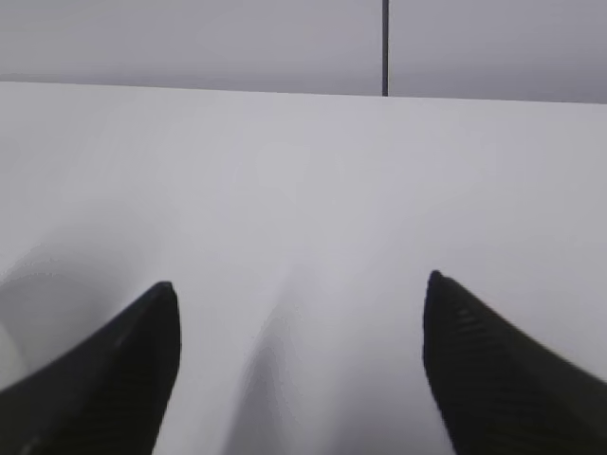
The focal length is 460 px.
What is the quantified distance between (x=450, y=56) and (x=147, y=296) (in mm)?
299

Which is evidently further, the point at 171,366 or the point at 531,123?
the point at 531,123

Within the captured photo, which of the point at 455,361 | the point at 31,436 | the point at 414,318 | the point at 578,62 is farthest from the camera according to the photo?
the point at 578,62

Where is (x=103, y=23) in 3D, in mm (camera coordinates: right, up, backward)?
(-163, 152, -380)

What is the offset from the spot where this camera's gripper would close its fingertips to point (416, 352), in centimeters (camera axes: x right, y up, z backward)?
(4.3, -2.8, -5.5)

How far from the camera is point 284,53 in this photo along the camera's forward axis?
36.1 centimetres

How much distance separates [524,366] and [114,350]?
0.072 meters

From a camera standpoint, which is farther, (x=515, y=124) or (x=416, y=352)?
(x=515, y=124)

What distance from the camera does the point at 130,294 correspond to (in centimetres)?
21.4

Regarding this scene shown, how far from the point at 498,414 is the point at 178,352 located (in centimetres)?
7.6

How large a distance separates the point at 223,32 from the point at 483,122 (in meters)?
0.206

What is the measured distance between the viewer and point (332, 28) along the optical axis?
34.0 cm

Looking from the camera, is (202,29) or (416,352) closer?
(416,352)

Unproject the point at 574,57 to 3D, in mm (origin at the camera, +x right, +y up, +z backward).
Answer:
(184, 105, -321)

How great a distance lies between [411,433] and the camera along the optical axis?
6.07 inches

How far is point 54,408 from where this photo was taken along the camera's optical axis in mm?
68

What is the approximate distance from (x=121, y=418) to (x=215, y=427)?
0.285 ft

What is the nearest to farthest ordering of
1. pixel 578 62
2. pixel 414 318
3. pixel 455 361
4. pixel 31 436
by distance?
pixel 31 436
pixel 455 361
pixel 414 318
pixel 578 62

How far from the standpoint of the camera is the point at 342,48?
0.348 meters

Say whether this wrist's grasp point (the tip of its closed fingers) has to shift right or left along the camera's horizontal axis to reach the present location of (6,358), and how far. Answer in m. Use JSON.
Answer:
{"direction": "left", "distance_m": 0.122}

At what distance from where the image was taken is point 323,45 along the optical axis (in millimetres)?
350

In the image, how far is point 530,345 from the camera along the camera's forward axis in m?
0.087

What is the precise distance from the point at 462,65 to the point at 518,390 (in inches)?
12.08

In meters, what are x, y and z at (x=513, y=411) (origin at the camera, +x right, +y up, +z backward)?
(0.034, -0.033, -0.076)

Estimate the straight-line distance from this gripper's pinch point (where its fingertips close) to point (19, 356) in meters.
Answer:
0.143

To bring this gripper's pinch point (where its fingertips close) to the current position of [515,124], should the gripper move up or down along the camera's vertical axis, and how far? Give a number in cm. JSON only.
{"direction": "up", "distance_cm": 7.6}

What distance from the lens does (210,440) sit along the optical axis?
160 millimetres
